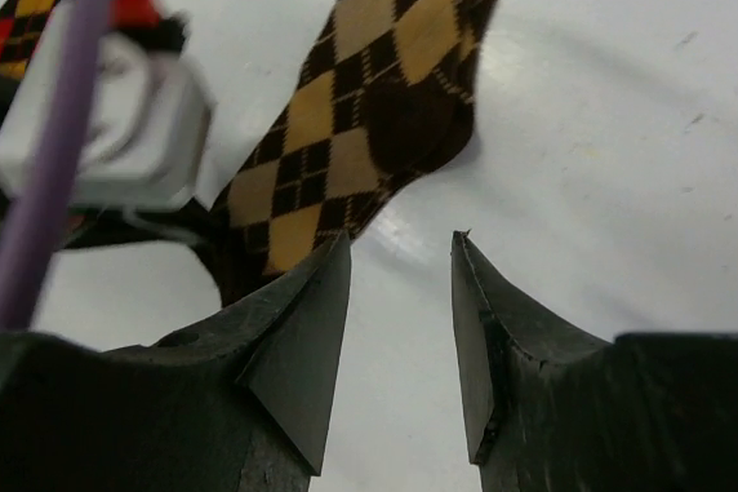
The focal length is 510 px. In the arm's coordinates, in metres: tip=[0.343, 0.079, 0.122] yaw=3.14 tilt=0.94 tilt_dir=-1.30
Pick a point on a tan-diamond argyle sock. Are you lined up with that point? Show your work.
Tan-diamond argyle sock: pixel (376, 115)
Where the gripper would land if lowered straight down: (488, 224)
Gap right in the picture ≈ -0.056 m
Gap up in the picture ≈ 0.056 m
Picture right, in the arm's axes = (cos(yaw), sin(yaw)) = (cos(3.14), sin(3.14)) = (-1.000, 0.002)
Picture up, in the arm's axes = (-sin(yaw), cos(yaw)) = (-0.002, -1.000)
Move = gap right × picture right + gap up × picture up = -0.056 × (-1.000, 0.002) + 0.056 × (-0.002, -1.000) = (0.056, -0.056) m
Target = tip + move = (0.343, 0.079) + (0.056, -0.056) = (0.399, 0.023) m
Length of the move = √(0.056² + (-0.056)²) = 0.079 m
Lined up (within 0.02 m)? 0.079 ≥ 0.02, so no
